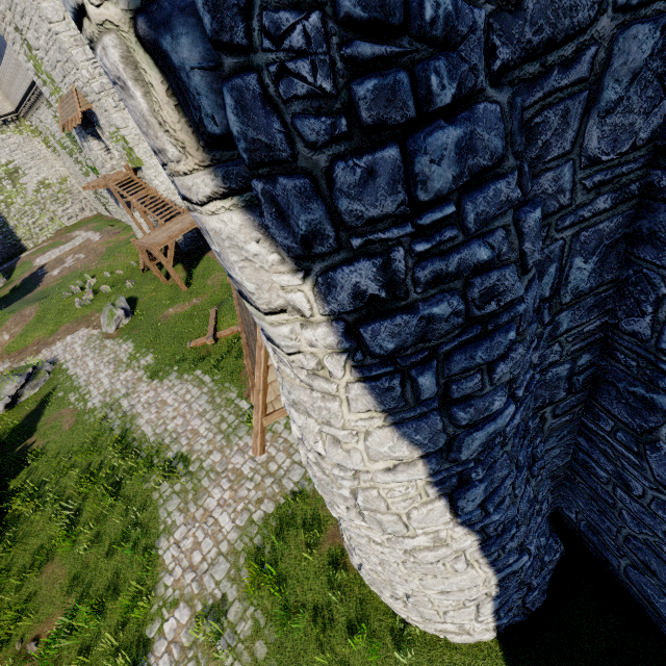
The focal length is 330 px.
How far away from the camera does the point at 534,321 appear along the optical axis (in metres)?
2.98

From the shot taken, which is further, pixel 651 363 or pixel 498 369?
pixel 651 363

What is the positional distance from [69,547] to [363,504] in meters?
11.2

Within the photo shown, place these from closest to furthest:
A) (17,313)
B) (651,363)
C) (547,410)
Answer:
(651,363)
(547,410)
(17,313)

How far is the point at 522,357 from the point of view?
9.89 ft

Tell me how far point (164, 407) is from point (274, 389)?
10.2m

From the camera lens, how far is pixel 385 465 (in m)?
3.10

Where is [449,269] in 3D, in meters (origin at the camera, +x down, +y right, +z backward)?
(-0.40, 0.73, -2.09)

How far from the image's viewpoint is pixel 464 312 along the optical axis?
233 centimetres

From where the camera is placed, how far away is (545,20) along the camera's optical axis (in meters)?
1.78

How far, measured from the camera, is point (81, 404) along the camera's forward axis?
1528 centimetres

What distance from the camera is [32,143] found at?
41969 millimetres

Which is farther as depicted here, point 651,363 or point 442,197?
point 651,363

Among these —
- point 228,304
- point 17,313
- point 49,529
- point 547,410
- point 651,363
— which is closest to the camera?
point 651,363

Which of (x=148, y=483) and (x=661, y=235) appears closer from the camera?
(x=661, y=235)

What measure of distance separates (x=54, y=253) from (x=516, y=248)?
49631mm

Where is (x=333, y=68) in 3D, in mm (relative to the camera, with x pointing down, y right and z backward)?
(-1186, 2, -1491)

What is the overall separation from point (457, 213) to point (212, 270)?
2117cm

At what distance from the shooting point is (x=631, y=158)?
2484 mm

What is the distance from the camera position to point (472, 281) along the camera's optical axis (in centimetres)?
225

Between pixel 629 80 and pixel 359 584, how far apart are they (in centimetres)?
853

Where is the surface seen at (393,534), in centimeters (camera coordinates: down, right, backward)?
(221, 67, -366)

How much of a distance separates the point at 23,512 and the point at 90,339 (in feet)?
37.7
